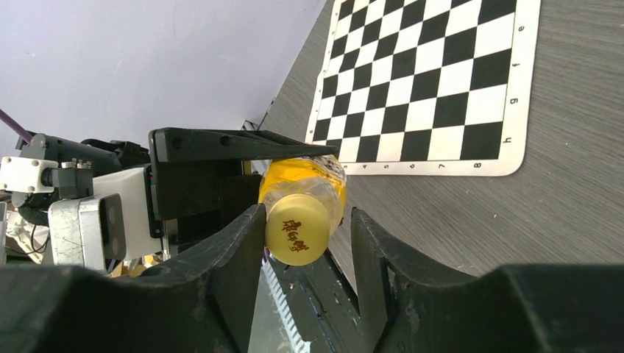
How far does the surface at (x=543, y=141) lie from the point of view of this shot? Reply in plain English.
From the lens, the surface at (x=543, y=141) is about 26.2 centimetres away.
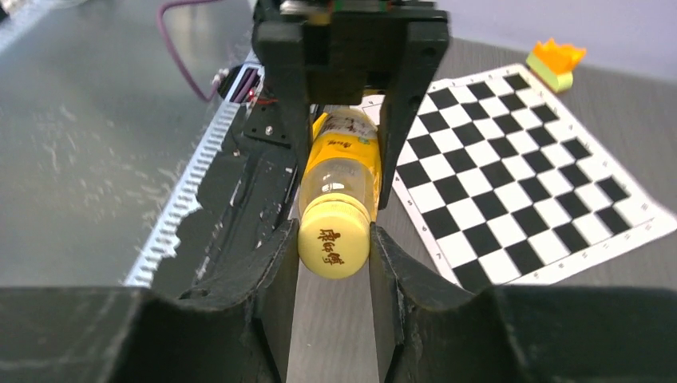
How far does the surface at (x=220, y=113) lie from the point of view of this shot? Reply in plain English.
From the lens, the surface at (x=220, y=113) is about 47.4 centimetres away.
